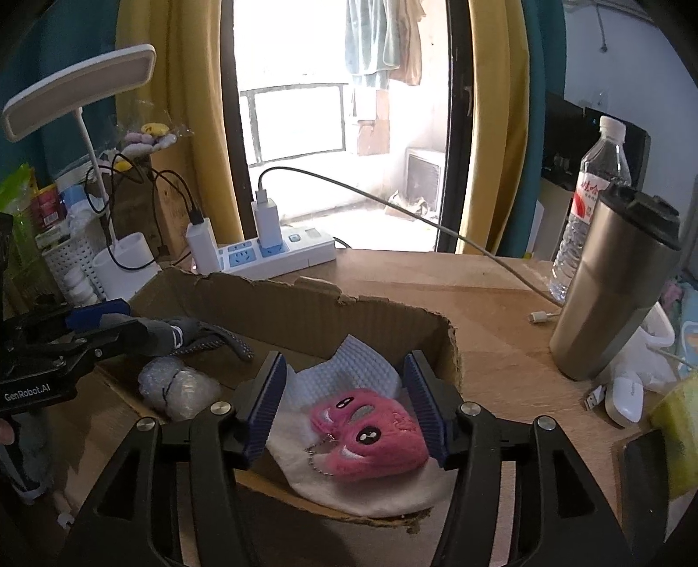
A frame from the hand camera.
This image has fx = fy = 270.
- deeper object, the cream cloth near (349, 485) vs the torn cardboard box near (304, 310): the torn cardboard box
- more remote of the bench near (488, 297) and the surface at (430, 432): the bench near (488, 297)
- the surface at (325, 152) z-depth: 76 inches
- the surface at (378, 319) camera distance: 7 inches
